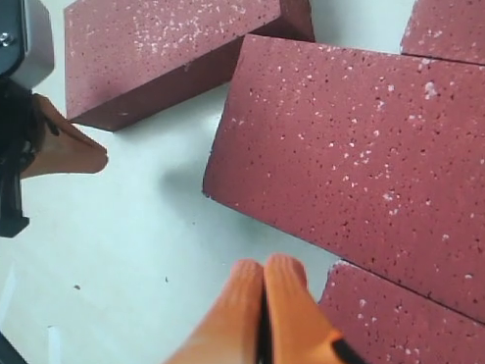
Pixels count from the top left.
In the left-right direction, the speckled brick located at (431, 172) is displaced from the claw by 8.6cm to the right.
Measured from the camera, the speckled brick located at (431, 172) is 24.9cm away.
